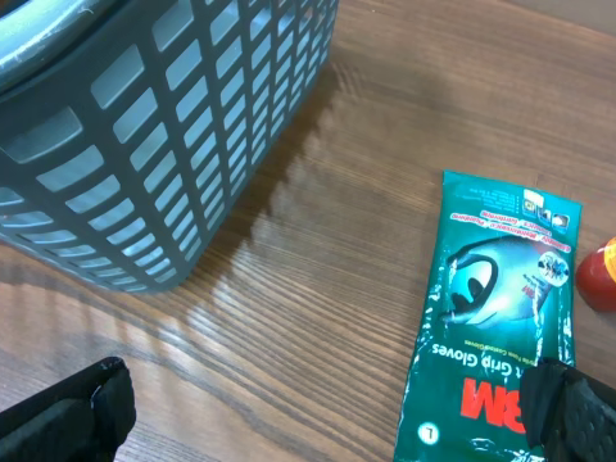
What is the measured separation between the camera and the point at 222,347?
353 millimetres

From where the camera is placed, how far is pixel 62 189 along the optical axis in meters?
0.177

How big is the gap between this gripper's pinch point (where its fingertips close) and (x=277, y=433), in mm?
261

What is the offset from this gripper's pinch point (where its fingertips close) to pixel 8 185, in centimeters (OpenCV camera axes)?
(-11.6, -5.1, 6.6)

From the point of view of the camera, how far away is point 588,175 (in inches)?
17.16

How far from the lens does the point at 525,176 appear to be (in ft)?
1.424

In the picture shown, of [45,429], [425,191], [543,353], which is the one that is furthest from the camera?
[425,191]

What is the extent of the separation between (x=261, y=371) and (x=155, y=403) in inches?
3.33

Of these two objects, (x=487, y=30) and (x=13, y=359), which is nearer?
(x=13, y=359)

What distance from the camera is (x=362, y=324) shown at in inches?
14.24

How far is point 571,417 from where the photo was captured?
0.077m

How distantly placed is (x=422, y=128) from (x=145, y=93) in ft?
1.136

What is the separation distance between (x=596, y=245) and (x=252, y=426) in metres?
0.366

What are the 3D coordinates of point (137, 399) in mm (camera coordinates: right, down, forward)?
(-134, 133, 335)

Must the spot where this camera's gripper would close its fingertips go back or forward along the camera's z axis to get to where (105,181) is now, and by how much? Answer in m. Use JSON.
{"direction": "forward", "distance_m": 0.097}

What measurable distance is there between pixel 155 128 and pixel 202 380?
0.717 feet

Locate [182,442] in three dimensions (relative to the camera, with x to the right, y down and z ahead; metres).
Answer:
(-0.095, 0.161, 0.322)

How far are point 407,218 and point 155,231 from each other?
24.3 cm

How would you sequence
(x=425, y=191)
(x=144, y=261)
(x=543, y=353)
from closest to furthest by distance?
(x=144, y=261), (x=543, y=353), (x=425, y=191)

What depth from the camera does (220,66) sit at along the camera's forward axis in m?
0.231

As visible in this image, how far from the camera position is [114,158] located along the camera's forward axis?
0.187 meters

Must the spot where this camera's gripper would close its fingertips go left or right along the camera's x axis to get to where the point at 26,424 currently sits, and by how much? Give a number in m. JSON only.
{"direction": "left", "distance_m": 0.049}

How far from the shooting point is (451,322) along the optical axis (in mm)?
345

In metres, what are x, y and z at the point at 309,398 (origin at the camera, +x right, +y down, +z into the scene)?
(0.002, 0.135, 0.335)

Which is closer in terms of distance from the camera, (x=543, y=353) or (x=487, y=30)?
(x=543, y=353)

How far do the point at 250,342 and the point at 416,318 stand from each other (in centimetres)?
14.5

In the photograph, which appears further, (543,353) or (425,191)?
(425,191)
